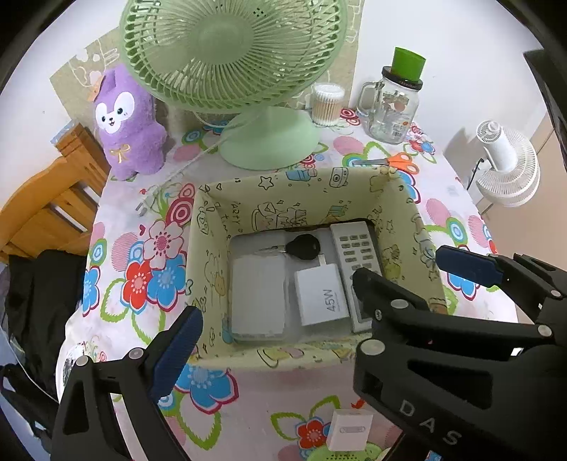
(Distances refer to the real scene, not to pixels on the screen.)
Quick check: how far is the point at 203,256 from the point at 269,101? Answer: 7.2 inches
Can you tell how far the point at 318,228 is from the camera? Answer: 10.2 inches
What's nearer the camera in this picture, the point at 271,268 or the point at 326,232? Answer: the point at 271,268
